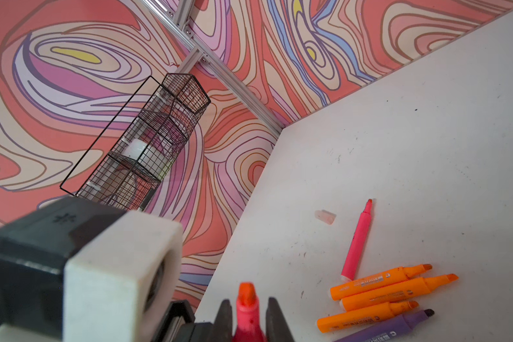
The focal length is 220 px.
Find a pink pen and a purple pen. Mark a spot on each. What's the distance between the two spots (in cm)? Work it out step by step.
Pink pen: at (351, 264), depth: about 29.9 cm
Purple pen: at (396, 327), depth: about 22.2 cm
Gap in the image plane: about 3.5 cm
Depth gap = 29.9 - 22.2 = 7.7 cm
Distance = sqrt(gap in the image plane^2 + depth gap^2) = sqrt(3.5^2 + 7.7^2) = 8.5 cm
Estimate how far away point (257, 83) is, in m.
0.743
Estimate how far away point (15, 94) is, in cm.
49.5
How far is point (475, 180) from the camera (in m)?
0.248
